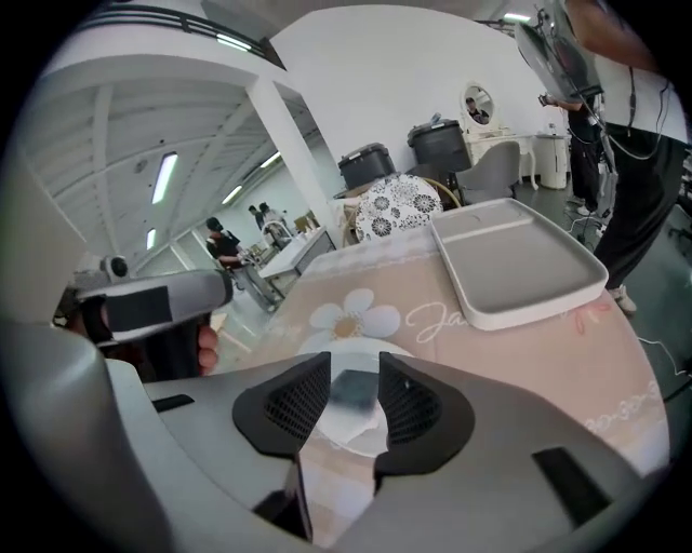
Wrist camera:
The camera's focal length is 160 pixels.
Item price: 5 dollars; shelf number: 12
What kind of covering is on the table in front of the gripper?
A pinkish tablecloth with a flower print
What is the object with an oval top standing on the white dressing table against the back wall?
It is a mirror.
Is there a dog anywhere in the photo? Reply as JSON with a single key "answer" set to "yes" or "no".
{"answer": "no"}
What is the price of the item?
5 dollars
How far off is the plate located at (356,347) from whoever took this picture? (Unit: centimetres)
approximately 20.0 cm
